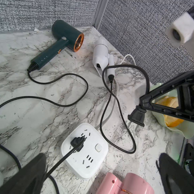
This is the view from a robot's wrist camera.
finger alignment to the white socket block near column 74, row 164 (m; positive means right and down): [-0.053, 0.143]
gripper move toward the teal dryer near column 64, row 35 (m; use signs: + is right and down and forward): [-0.133, -0.076, 0.409]
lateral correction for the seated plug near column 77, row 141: left
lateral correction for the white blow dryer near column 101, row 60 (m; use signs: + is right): 0.005
